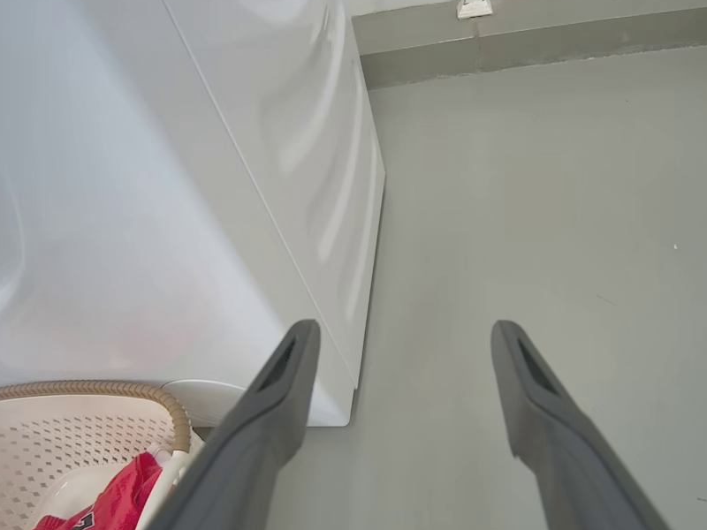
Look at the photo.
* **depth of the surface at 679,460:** 34.9 cm
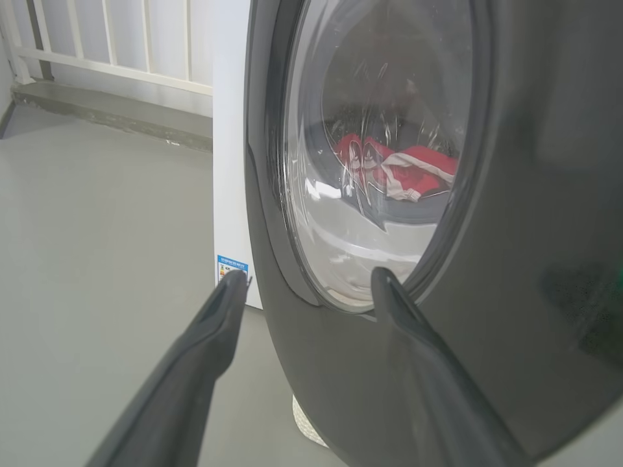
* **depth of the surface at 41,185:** 94.6 cm
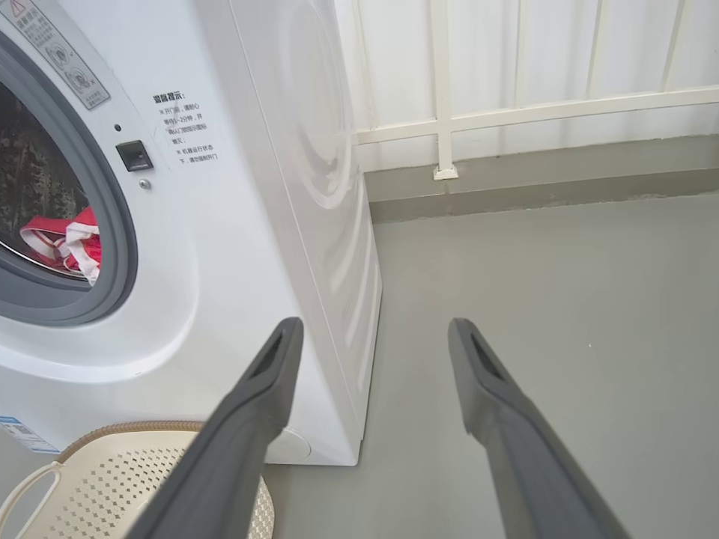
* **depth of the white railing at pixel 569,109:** 99.4 cm
